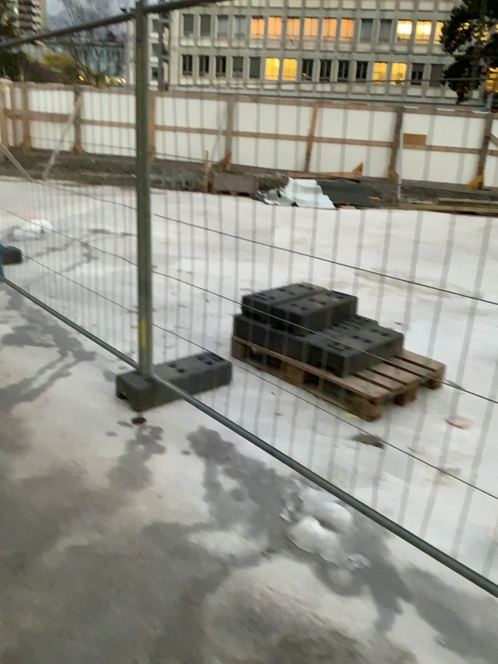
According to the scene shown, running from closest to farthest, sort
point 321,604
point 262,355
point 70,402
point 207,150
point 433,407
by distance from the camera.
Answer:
point 321,604 → point 207,150 → point 70,402 → point 433,407 → point 262,355

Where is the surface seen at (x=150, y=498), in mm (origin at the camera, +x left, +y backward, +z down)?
(405, -2283, 719)

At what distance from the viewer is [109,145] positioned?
293 cm

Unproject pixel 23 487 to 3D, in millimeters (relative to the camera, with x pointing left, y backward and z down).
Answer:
(938, -2299, 680)

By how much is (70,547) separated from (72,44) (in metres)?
2.60

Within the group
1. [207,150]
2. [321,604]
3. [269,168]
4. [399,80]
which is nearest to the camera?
[399,80]

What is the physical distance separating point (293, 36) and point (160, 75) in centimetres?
76

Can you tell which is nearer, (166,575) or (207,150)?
(166,575)

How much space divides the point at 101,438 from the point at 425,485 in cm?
155

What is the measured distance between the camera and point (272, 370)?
3449mm

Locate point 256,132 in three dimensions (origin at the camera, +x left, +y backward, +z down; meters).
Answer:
(-0.03, -2.12, -0.74)

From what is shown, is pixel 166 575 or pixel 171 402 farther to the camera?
pixel 171 402

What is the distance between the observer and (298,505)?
7.46ft

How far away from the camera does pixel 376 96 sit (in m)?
1.68

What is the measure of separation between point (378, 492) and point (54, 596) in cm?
137

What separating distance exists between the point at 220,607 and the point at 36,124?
318cm

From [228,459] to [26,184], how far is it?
249 centimetres

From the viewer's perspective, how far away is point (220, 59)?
7.03 ft

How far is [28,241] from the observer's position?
402 centimetres

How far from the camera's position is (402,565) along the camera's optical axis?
199 centimetres

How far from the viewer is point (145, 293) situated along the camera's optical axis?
9.41ft

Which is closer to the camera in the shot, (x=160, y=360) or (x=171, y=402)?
(x=171, y=402)

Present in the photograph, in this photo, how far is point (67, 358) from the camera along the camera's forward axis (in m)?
3.57
